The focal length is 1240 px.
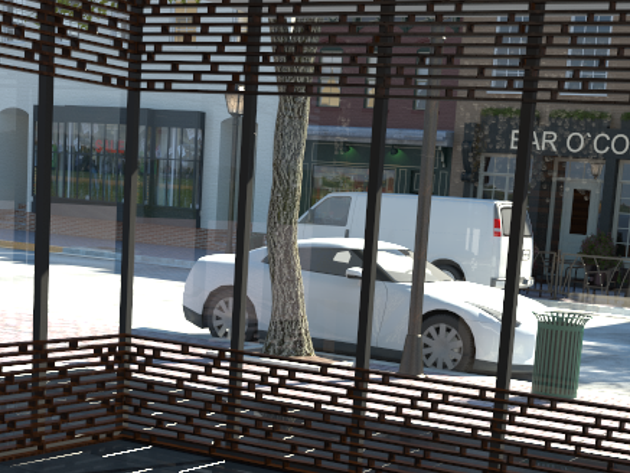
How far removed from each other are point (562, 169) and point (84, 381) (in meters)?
3.15

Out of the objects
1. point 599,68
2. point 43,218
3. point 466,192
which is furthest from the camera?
point 43,218

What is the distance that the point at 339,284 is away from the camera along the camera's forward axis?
709 centimetres

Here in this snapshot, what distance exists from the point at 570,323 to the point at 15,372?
309 centimetres

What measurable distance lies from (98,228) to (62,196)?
0.36 metres

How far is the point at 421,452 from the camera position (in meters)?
6.79

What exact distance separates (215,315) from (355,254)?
1.04 m

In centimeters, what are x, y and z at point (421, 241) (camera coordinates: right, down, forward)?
(58, 3, 681)

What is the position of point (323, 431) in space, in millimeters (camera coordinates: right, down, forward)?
(48, 1115, 7041)

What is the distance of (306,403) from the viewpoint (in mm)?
7197

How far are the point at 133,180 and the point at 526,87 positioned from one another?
2640 mm

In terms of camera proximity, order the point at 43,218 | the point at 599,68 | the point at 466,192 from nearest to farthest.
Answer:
the point at 599,68
the point at 466,192
the point at 43,218

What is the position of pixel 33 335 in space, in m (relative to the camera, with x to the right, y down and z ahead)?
(-1.62, 0.58, 7.29)

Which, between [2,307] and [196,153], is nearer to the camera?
[2,307]

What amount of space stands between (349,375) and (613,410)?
1.59 m

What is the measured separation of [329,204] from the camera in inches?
281

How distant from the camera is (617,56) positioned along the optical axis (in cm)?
617

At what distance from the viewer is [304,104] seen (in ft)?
23.7

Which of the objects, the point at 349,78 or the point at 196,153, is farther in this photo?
the point at 196,153

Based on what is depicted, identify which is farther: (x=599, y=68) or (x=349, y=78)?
(x=349, y=78)

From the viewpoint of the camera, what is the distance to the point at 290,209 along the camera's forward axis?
7.27 meters

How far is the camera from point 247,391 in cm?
733

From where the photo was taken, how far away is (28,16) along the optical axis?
702 centimetres
